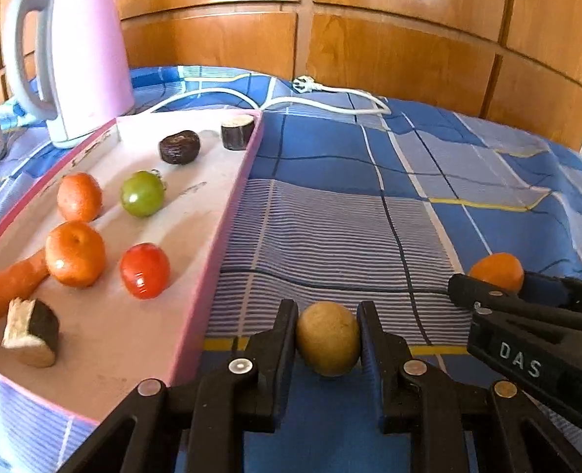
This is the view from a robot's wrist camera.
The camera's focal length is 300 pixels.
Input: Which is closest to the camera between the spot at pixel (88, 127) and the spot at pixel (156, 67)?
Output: The spot at pixel (88, 127) is closest.
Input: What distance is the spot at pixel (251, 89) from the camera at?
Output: Around 45.0 cm.
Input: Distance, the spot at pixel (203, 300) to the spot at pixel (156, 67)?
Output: approx 50.1 cm
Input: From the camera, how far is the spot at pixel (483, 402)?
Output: The camera is 6.0 cm from the spot at pixel (483, 402).
